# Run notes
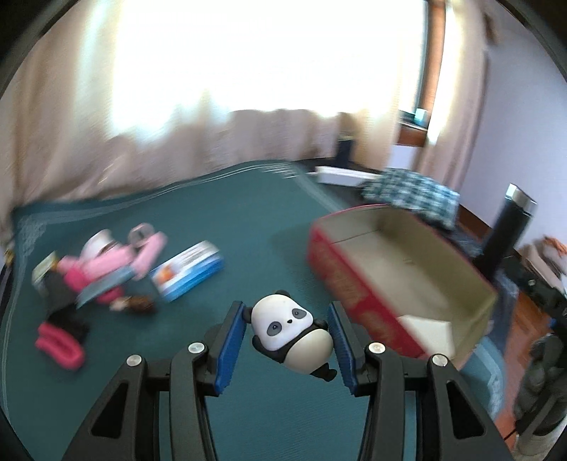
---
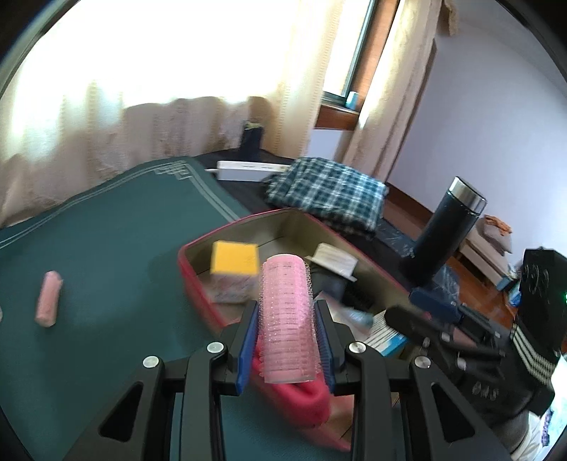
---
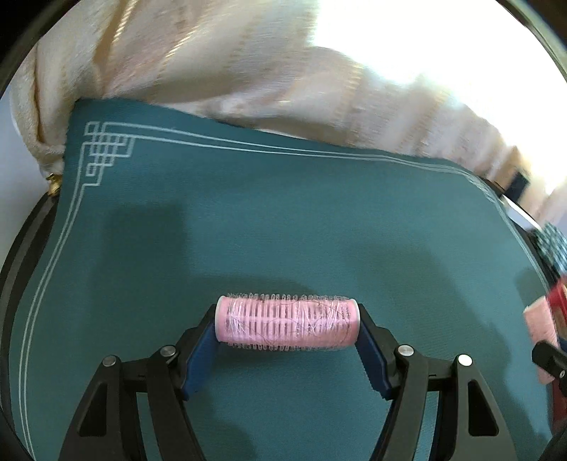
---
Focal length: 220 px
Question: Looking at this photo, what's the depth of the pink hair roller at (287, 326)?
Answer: 9.5 centimetres

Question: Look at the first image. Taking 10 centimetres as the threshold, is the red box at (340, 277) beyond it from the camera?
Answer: yep

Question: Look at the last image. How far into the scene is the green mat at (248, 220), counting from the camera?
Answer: 15.7 centimetres

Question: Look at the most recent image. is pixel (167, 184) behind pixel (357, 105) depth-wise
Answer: nope

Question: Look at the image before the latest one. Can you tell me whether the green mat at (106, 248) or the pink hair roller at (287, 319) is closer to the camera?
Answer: the pink hair roller

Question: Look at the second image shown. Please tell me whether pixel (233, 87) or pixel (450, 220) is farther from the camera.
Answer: pixel (233, 87)

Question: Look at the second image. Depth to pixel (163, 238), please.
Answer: 27.9 centimetres

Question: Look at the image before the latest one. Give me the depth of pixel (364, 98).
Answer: 91.7 centimetres

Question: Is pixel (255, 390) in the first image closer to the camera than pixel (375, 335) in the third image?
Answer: nope

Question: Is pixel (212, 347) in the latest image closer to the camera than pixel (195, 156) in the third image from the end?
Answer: yep

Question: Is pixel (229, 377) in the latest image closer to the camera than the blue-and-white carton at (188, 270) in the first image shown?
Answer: yep

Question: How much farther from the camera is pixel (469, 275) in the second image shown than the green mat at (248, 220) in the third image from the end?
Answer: 139.9 centimetres

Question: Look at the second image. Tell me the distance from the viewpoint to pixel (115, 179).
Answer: 34.5 centimetres

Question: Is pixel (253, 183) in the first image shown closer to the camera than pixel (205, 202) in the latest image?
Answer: nope

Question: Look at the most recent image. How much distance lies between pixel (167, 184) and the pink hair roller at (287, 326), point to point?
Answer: 17.0 centimetres

